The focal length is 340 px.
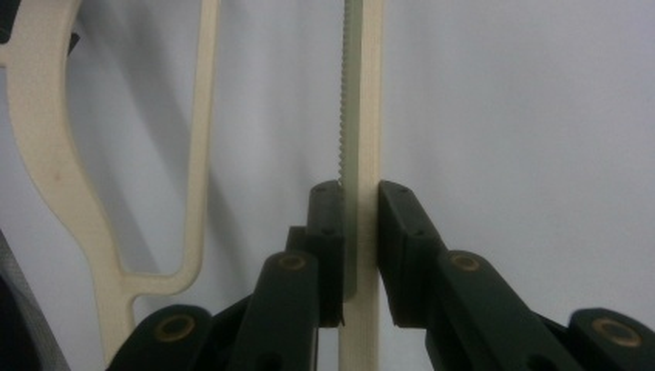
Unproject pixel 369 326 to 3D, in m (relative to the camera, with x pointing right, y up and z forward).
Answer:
(0.012, -0.038, 0.090)

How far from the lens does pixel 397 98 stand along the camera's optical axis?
162 mm

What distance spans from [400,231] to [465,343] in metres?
0.026

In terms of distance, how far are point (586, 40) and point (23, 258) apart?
0.292 m

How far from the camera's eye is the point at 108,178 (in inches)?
6.19

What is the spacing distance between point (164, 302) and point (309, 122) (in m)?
0.106

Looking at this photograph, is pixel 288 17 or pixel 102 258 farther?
pixel 288 17

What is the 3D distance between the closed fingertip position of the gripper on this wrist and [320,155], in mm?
54

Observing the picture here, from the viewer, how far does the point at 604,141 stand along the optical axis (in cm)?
16.7

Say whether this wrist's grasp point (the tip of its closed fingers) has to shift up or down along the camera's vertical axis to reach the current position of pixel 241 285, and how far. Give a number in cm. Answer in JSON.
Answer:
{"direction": "down", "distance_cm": 4.1}

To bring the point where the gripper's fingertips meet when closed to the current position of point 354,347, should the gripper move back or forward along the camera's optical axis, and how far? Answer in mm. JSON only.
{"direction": "back", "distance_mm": 22}

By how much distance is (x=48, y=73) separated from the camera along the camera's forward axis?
0.091 metres

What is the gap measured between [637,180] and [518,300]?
166 mm

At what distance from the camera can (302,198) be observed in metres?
0.160

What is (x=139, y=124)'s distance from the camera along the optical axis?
0.158 m

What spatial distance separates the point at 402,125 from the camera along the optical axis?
163 mm

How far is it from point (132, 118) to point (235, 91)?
5.0cm

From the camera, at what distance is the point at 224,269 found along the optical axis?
159 mm

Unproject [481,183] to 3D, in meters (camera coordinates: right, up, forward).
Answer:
(0.076, 0.001, 0.164)

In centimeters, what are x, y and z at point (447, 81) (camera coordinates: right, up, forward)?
(5.9, 5.1, 16.4)

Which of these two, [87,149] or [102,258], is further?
[87,149]

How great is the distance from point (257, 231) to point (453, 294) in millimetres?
113

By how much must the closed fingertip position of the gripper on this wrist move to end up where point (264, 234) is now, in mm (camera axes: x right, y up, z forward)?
(-38, -17, 47)

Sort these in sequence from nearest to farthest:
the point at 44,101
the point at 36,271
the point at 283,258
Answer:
the point at 283,258 → the point at 44,101 → the point at 36,271

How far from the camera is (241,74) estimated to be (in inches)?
6.30

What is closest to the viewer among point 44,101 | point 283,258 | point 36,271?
point 283,258

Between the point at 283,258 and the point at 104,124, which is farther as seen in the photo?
the point at 104,124
